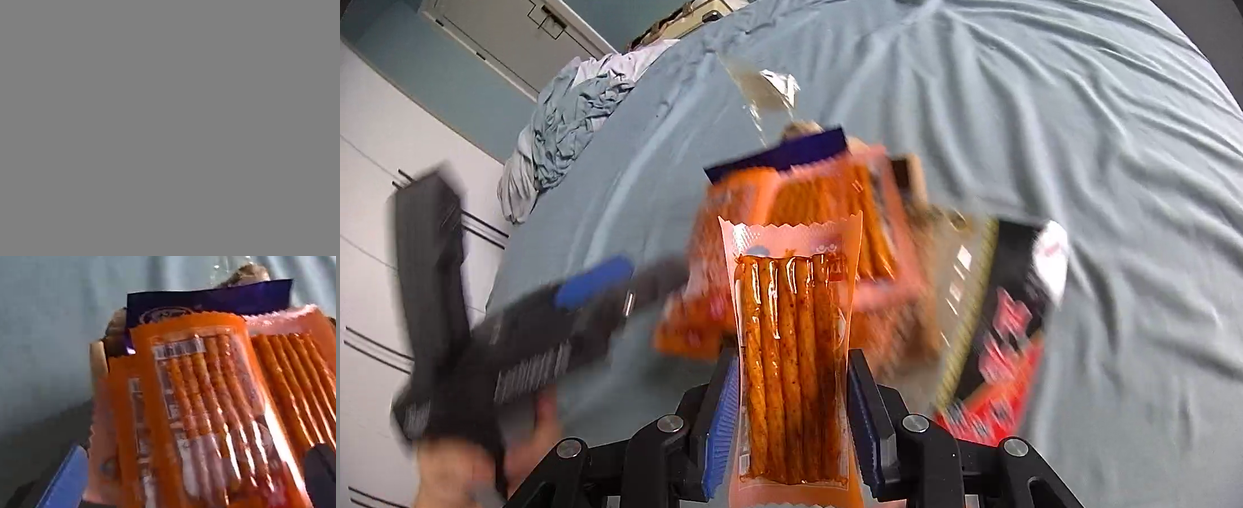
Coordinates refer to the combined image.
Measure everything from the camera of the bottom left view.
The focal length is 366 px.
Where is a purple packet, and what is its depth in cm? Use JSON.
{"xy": [208, 302], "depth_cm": 21.8}
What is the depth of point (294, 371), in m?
0.197
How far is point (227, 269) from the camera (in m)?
0.373
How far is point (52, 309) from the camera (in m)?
0.298
